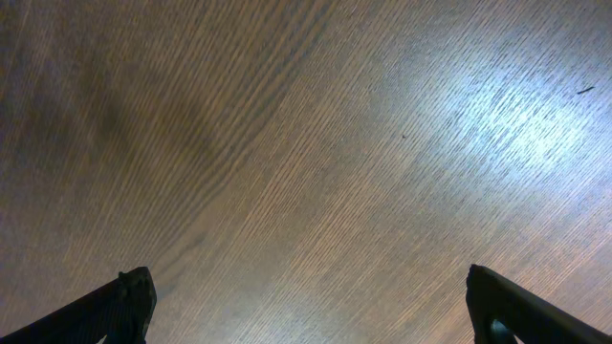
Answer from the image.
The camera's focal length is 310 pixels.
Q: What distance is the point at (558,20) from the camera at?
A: 194 mm
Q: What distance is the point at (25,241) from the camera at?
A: 225 mm
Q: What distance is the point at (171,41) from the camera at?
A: 183 mm
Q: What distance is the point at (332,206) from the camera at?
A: 230 mm
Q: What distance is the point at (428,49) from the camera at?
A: 194 mm
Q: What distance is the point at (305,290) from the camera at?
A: 256 mm
